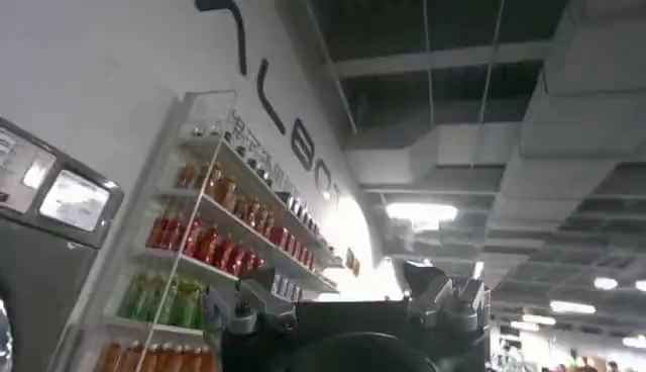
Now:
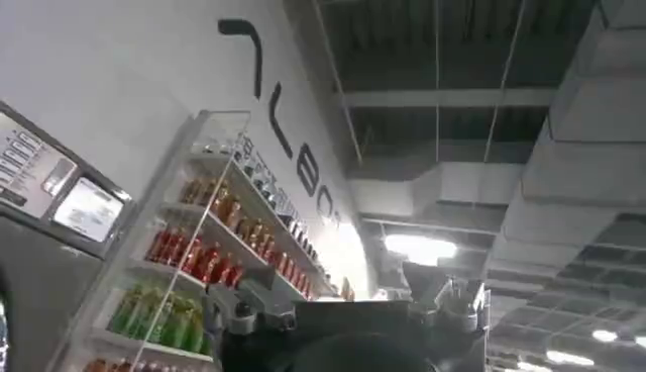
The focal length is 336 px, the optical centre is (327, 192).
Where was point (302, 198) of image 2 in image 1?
[299, 173]
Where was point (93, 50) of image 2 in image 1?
[66, 38]
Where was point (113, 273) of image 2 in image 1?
[117, 262]
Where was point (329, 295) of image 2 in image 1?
[333, 267]
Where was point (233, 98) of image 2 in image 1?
[219, 77]
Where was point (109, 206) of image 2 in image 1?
[95, 196]
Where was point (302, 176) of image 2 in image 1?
[297, 151]
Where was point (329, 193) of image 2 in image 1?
[326, 166]
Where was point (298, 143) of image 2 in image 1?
[290, 118]
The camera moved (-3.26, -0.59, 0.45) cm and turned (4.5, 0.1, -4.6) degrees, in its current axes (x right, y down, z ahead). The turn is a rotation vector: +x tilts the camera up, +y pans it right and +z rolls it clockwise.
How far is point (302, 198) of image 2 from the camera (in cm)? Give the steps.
Same point in image 1: (299, 173)
Lens distortion: small
Corrected for the turn = (299, 173) rotated by (-4.5, -0.1, 4.6) degrees = (299, 197)
Shift in x = 299 - 302 = -3 px, too small to triangulate
Depth ~ 384.9 cm
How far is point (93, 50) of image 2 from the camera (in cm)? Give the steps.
Same point in image 1: (66, 38)
Lens distortion: small
Corrected for the turn = (66, 38) rotated by (-4.5, -0.1, 4.6) degrees = (86, 49)
Shift in x = 86 - 93 = -7 px, too small to triangulate
Depth ~ 148.6 cm
